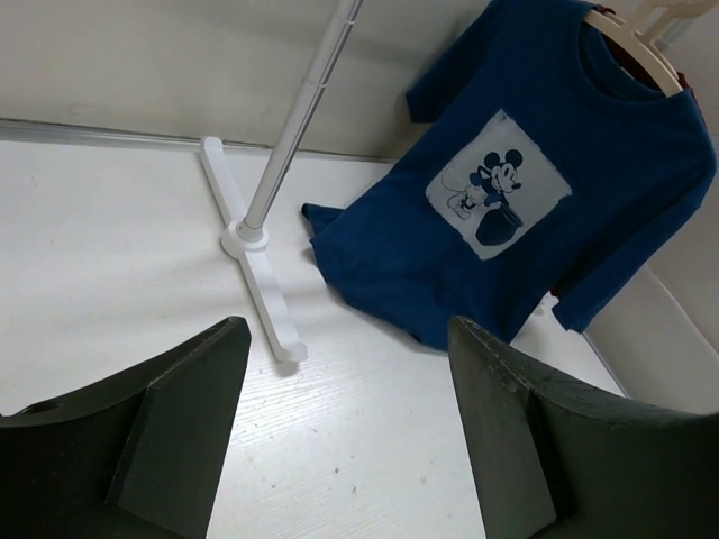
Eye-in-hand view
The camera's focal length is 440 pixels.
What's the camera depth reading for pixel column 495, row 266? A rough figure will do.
70 cm
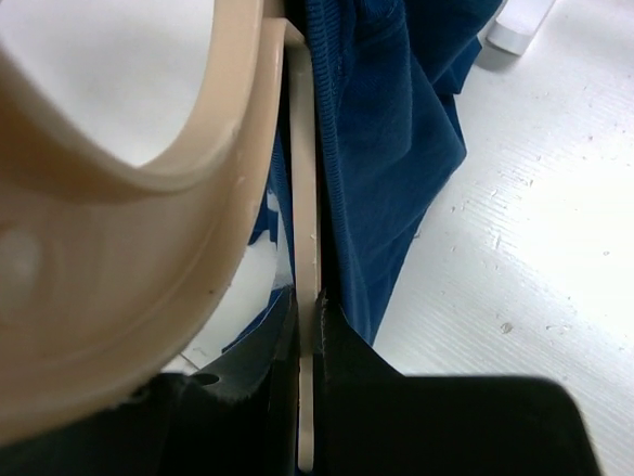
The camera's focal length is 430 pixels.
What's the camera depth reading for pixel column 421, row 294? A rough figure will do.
31 cm
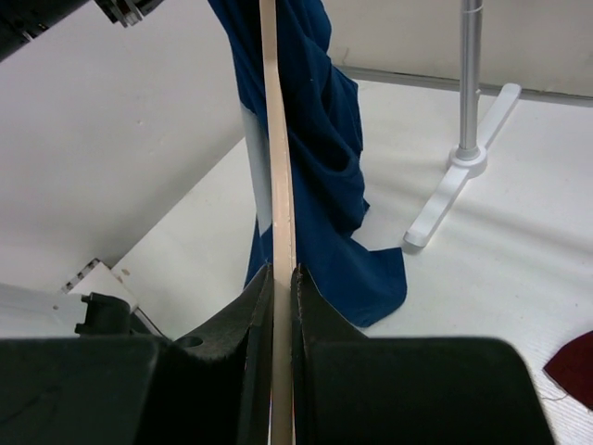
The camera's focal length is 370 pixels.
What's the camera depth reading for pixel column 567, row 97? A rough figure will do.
62 cm
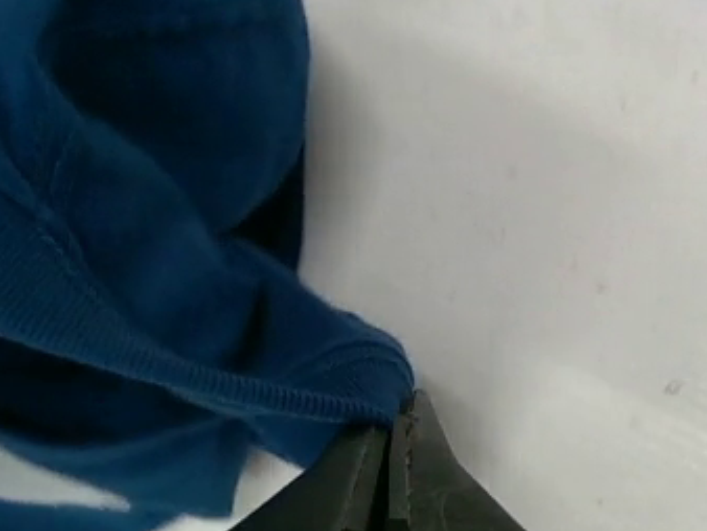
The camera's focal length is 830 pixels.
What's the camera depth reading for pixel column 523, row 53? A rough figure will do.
25 cm
